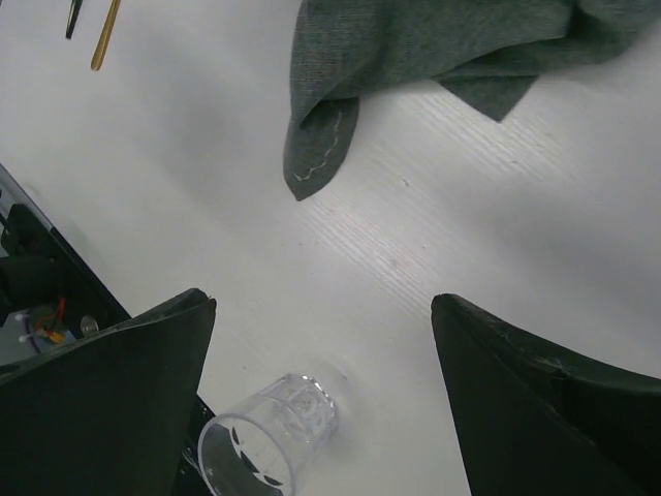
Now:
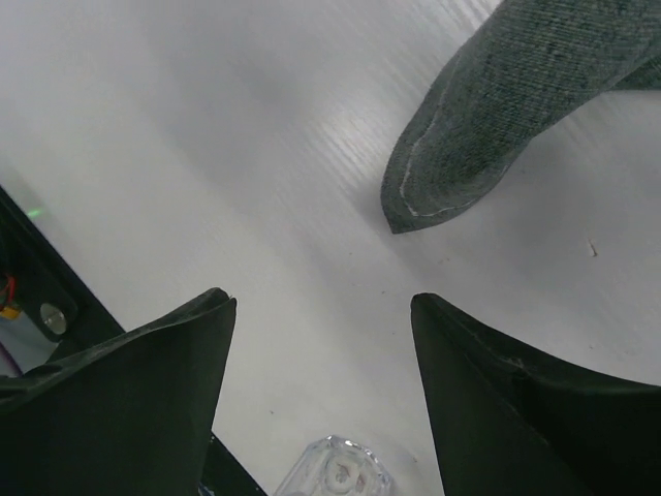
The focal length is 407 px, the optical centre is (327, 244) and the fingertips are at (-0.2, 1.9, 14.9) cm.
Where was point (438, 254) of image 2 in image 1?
[325, 208]
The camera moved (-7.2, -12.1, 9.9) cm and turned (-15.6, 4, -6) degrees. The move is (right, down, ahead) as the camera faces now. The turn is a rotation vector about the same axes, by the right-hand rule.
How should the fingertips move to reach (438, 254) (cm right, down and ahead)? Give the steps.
In image 1: (325, 208)
Lens distortion: small
With the camera's turn undone = (325, 208) rotated by (15.6, -4, 6) degrees = (305, 89)
Disparity in y = 89 − 254 = -165 px
Pixels from centre = 89 − 244 = -155 px
Depth = (focal length × move down − pixels from centre × move ahead) ÷ disparity = (407 × (-12.1) − (-155) × 9.9) ÷ (-165) = (-4924.7 − (-1534.5)) ÷ (-165) = -3390.2 ÷ (-165) = 20.5 cm
Right of the camera = (x − centre x) × depth ÷ focal length = (438 − 327) × 20.5 ÷ 407 = 5.6 cm
Down from the camera = (y − centre y) × depth ÷ focal length = (254 − 244) × 20.5 ÷ 407 = 0.5 cm
Offset = (right, down, depth) − fingertips = (5.6, 0.5, 20.5) − (-0.2, 1.9, 14.9) = (5.8, -1.4, 5.6) cm
Between the fingers? no
